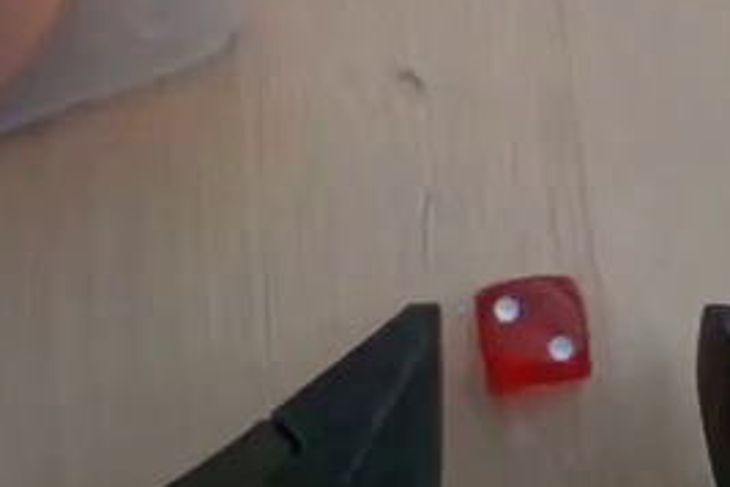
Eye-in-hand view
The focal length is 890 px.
Query: gripper aperture needed for the red die at column 531, row 307?
Result: roughly 1.4 centimetres
